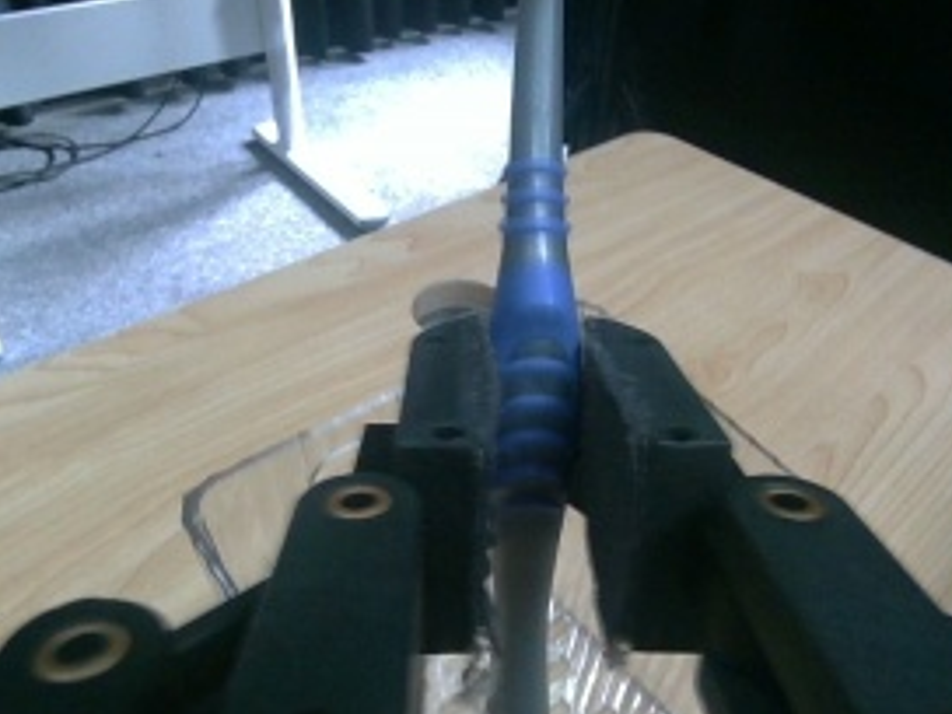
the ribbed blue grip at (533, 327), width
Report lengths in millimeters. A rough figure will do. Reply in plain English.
Probably around 12 mm.
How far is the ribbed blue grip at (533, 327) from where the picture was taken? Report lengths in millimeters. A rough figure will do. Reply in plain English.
It's roughly 102 mm from the lens.
